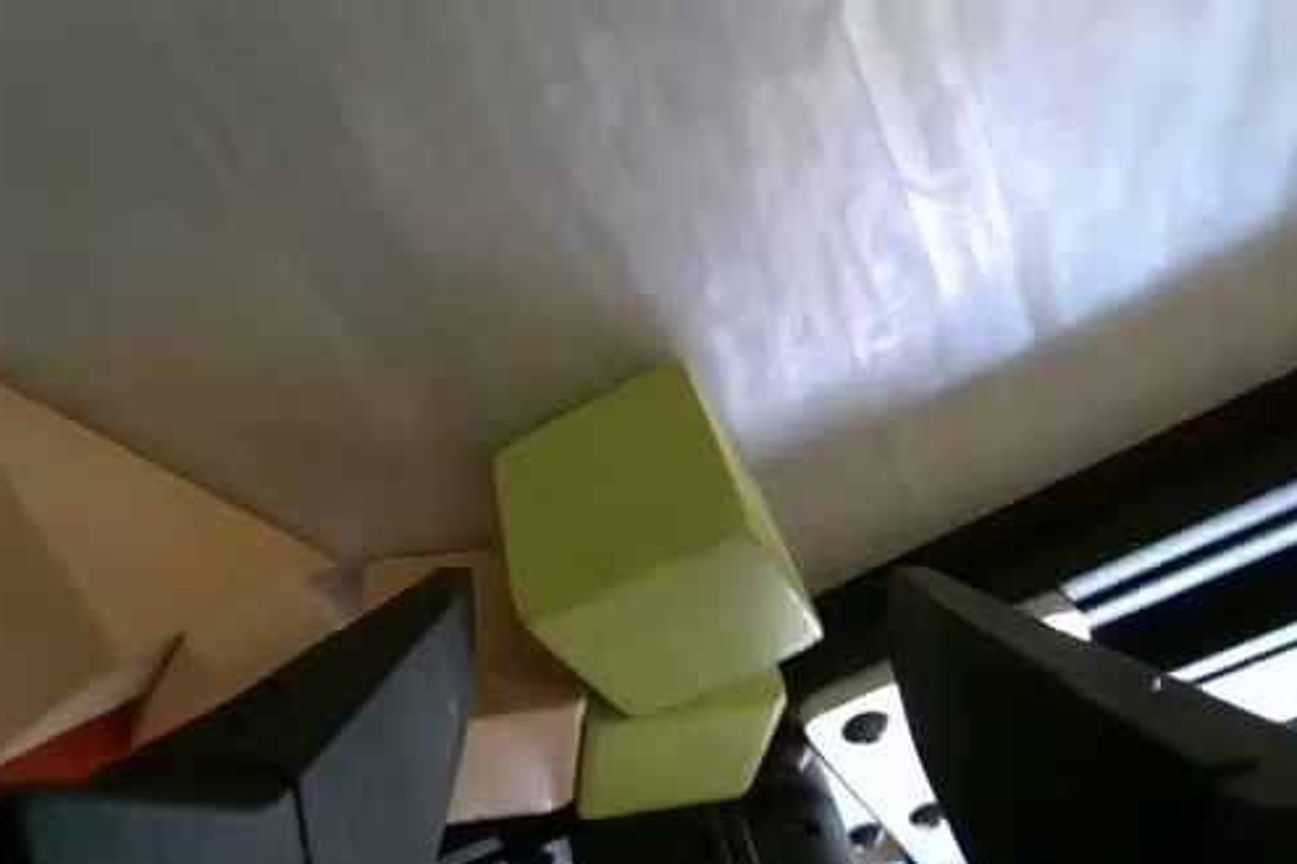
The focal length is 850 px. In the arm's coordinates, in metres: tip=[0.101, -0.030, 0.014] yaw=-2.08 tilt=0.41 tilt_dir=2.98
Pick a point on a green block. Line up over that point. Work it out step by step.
Green block: pixel (647, 558)
Spot straight below the gripper: (669, 615)
Offset right in the picture ~ -0.003 m
Offset up in the picture ~ 0.012 m
Picture right, in the arm's axes = (cos(yaw), sin(yaw)) = (cos(-2.08), sin(-2.08)) = (-0.487, -0.873)
Picture up, in the arm's axes = (-sin(yaw), cos(yaw)) = (0.873, -0.487)
Move = offset right * picture right + offset up * picture up = -0.003 * (-0.487, -0.873) + 0.012 * (0.873, -0.487) = (0.012, -0.003) m
Goal = tip + move = (0.101, -0.030) + (0.012, -0.003) = (0.113, -0.033) m
Length of the move = sqrt(0.012**2 + (-0.003)**2) = 0.012 m
Lined up before the move (within 0.02 m)? 0.012 < 0.02, so yes
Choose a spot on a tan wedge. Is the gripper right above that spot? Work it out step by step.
Tan wedge: pixel (30, 537)
Spot straight below the gripper: (669, 615)
Offset right in the picture ~ -0.075 m
Offset up in the picture ~ 0.015 m
Picture right, in the arm's axes = (cos(yaw), sin(yaw)) = (cos(-2.08), sin(-2.08)) = (-0.487, -0.873)
Picture up, in the arm's axes = (-sin(yaw), cos(yaw)) = (0.873, -0.487)
Move = offset right * picture right + offset up * picture up = -0.075 * (-0.487, -0.873) + 0.015 * (0.873, -0.487) = (0.050, 0.058) m
Goal = tip + move = (0.101, -0.030) + (0.050, 0.058) = (0.151, 0.028) m
Length of the move = sqrt(0.050**2 + 0.058**2) = 0.077 m
Lined up (within 0.02 m)? 0.077 >= 0.02, so no
